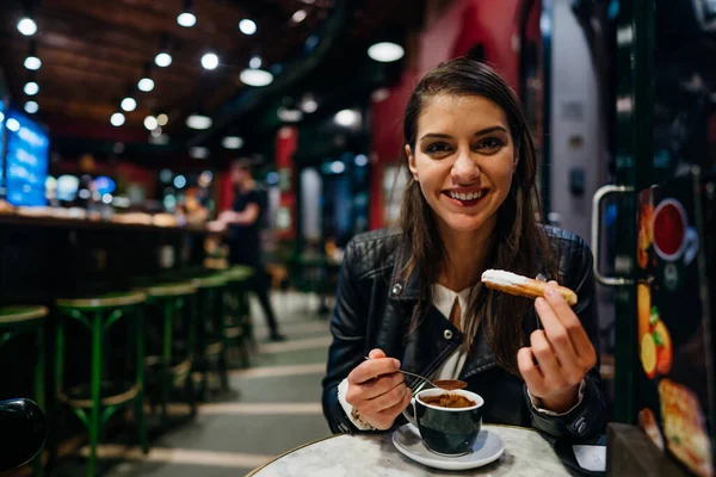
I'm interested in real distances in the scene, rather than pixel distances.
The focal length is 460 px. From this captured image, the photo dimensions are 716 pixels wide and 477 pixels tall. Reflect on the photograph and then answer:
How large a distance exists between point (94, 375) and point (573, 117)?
3.92 m

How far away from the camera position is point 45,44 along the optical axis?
18.7 feet

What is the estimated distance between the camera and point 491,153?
39.9 inches

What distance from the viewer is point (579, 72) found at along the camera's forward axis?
3.90m

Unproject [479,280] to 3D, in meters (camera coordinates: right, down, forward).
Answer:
(0.32, 0.11, 1.21)

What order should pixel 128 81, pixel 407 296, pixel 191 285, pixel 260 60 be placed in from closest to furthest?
pixel 407 296
pixel 191 285
pixel 260 60
pixel 128 81

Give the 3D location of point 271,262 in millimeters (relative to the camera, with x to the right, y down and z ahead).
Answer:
(-2155, 609, 11430)

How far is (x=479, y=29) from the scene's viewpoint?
14.8ft

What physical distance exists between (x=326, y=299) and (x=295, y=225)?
9.04 feet

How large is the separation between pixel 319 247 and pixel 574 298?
9723mm

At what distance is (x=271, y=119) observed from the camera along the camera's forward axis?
1039 centimetres

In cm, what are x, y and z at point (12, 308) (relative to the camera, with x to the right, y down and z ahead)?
(-168, 34, 224)

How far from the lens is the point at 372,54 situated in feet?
20.1

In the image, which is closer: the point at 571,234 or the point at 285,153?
the point at 571,234

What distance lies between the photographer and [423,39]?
244 inches

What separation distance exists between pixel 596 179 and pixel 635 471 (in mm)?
3839

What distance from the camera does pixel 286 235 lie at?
1130 cm

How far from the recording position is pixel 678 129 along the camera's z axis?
12.7ft

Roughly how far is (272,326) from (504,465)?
5097 millimetres

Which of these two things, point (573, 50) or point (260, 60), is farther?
point (260, 60)

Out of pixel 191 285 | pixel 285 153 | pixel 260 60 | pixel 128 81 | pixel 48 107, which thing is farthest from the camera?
pixel 285 153

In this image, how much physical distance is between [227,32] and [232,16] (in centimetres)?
40

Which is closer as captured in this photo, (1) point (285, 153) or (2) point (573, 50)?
(2) point (573, 50)
